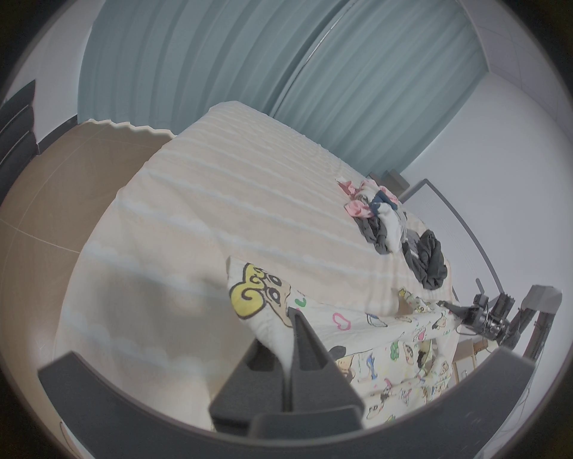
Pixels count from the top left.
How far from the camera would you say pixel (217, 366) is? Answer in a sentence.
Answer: It's 4 inches away.
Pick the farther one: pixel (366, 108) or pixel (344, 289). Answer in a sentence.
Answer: Pixel (366, 108) lies farther out.
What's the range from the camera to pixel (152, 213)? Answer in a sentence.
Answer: The camera is 6 inches from pixel (152, 213).
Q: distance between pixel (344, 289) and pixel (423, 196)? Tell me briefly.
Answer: Straight line: 74 inches.
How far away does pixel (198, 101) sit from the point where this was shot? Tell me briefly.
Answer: Close to 31 inches.
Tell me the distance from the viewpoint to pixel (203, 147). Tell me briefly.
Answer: Approximately 12 inches.
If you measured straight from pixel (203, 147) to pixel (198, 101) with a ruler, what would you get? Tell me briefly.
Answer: ~38 inches
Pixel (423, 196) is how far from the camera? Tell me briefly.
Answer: Around 54 inches.
